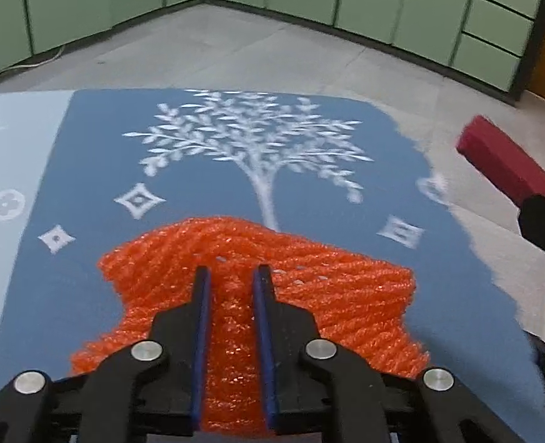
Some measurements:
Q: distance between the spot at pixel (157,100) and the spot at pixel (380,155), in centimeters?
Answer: 22
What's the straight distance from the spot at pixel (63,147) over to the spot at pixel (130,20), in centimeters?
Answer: 207
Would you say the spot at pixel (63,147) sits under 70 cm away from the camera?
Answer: Yes.
